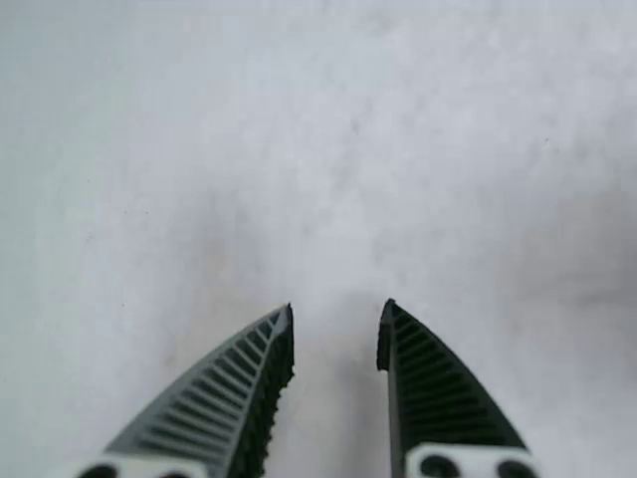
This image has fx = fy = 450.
**Question:** Depth of pixel 536,260 from the viewer in meters? Return JSON.
**Answer:** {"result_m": 0.124}

**Question:** does the camera sit more than 0.09 meters from pixel 465,119
Return JSON.
**Answer:** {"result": true}

**Question:** Estimate the distance between the camera and pixel 246,413. Measure in meters. Return JSON.
**Answer:** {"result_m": 0.087}

**Question:** Camera-to-pixel 83,23 range in meters? Return JSON.
**Answer:** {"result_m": 0.233}

**Question:** What distance separates pixel 536,260 from pixel 596,350 in meters? Return JSON.
**Answer:** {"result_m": 0.026}

**Question:** Pixel 75,213 — depth in meters? Return JSON.
**Answer:** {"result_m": 0.202}

**Question:** Judging by depth only, is pixel 244,140 nearer to the viewer than pixel 596,350? Return JSON.
**Answer:** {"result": false}

**Question:** what's the real distance pixel 246,413 to pixel 75,213
Measure in meters. Return JSON.
**Answer:** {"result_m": 0.156}

